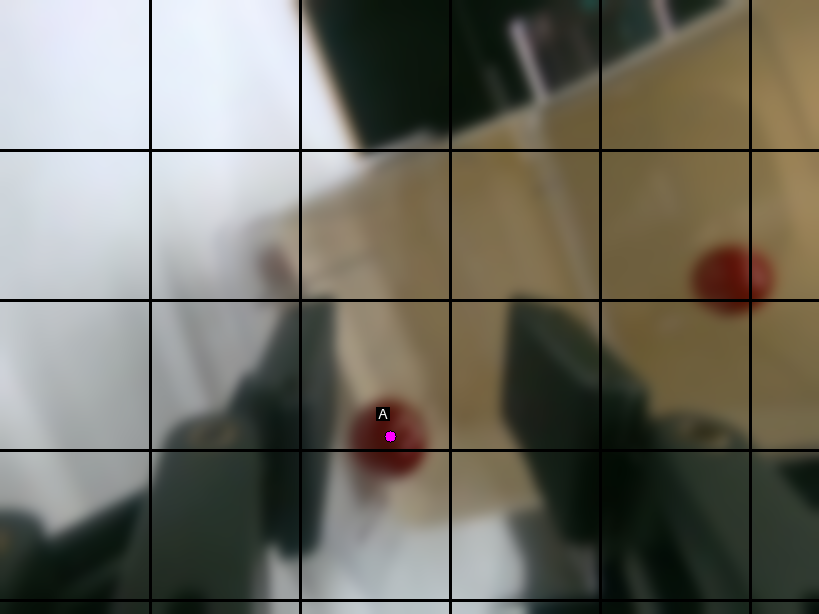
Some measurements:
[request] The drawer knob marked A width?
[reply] 17mm
